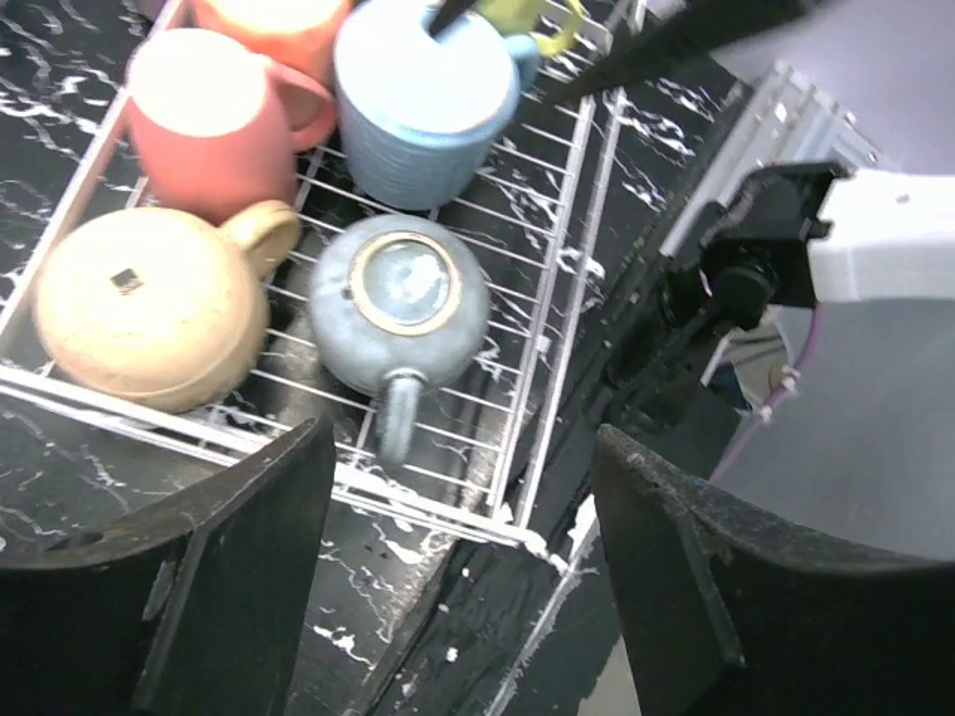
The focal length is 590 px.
- Were the wrist camera rolled upside down about its lens axis, would the blue mug at (426, 103) show up to the right or left of the tan mug at (151, 306)?
- Left.
- Which side of the blue mug at (426, 103) needs a block so the tan mug at (151, 306) can't slide sideways into it, right or left, from the camera's view?
- Left.
